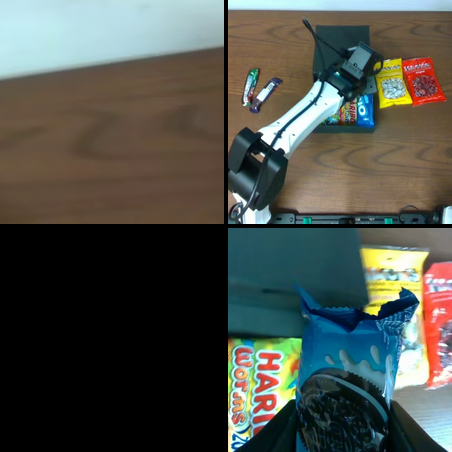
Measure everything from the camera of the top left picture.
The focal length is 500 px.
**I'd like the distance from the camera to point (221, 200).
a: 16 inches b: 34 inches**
a: 16 inches

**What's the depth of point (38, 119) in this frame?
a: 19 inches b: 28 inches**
a: 19 inches

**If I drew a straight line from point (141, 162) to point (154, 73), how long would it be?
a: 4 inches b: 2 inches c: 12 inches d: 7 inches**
a: 4 inches

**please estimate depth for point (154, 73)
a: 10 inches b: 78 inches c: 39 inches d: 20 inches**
d: 20 inches

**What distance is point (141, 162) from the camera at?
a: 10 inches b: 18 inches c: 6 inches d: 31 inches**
b: 18 inches

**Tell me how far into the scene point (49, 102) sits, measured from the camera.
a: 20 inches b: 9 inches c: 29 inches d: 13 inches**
a: 20 inches

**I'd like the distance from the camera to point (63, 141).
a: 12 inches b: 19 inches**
b: 19 inches

